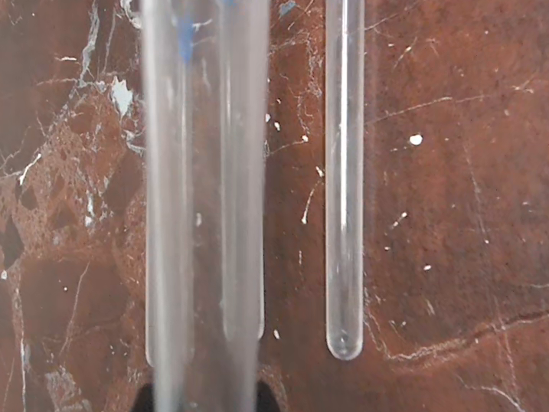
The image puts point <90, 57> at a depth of 28.4 cm.
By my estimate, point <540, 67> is 18.3 cm from the camera.
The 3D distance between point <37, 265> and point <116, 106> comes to 11.1 cm.
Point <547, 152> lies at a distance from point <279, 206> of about 10.3 cm.
